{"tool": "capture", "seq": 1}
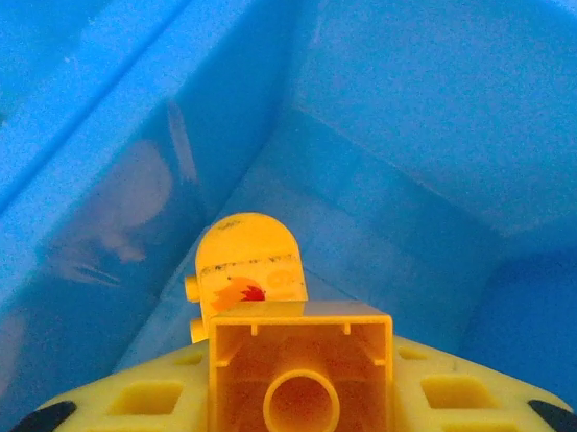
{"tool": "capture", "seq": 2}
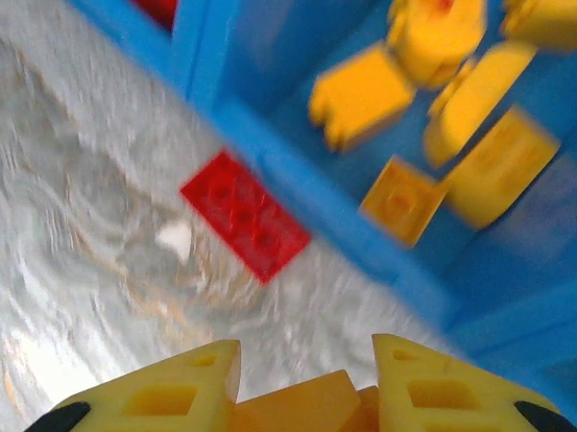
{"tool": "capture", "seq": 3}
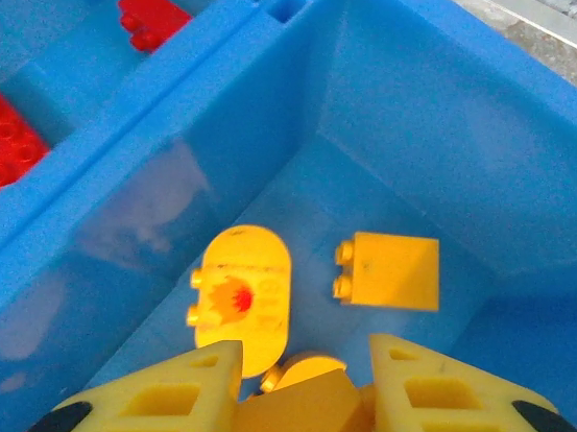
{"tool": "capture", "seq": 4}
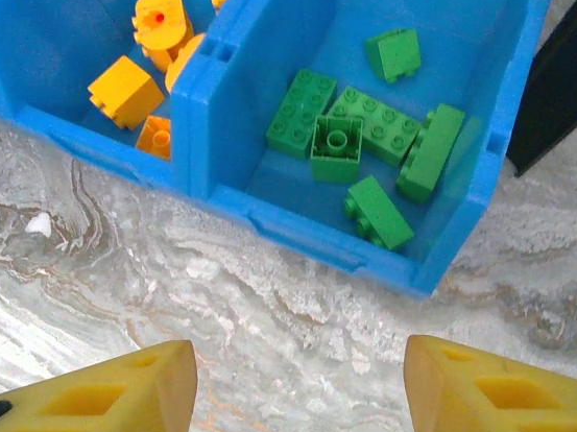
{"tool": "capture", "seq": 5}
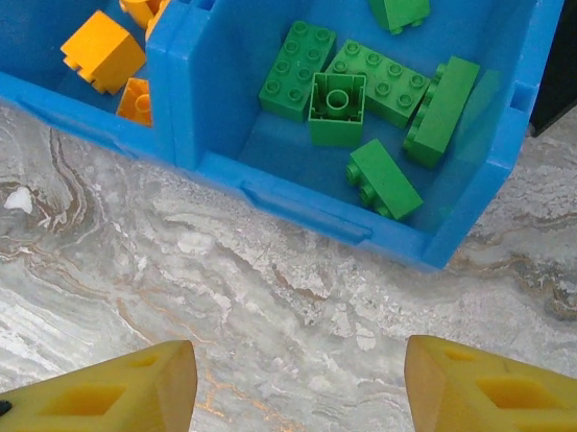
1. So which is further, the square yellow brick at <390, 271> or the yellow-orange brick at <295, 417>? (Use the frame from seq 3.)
The square yellow brick
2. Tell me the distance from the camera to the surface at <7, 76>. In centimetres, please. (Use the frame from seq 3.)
22.6 cm
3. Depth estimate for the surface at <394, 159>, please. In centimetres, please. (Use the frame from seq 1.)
19.5 cm
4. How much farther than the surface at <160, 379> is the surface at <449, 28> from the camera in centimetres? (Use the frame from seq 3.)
4.5 cm
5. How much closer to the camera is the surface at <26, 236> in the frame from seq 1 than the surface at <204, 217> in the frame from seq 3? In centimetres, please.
10.3 cm
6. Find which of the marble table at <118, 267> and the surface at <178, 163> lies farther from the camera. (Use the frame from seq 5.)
The marble table at <118, 267>
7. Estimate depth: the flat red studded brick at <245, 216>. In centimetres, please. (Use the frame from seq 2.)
20.2 cm
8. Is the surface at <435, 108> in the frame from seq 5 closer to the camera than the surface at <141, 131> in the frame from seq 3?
Nope
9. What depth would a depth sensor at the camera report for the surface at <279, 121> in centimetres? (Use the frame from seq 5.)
28.2 cm
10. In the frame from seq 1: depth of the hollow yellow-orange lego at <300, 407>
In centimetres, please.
7.6 cm
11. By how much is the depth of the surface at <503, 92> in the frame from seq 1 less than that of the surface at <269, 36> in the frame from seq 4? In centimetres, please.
11.2 cm
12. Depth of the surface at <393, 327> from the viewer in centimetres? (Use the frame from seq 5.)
25.0 cm
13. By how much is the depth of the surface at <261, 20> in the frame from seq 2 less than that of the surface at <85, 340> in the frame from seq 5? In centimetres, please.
11.4 cm
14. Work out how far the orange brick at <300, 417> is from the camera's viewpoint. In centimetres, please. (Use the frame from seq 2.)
8.0 cm
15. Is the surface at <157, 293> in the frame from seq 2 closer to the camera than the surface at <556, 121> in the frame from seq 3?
Nope
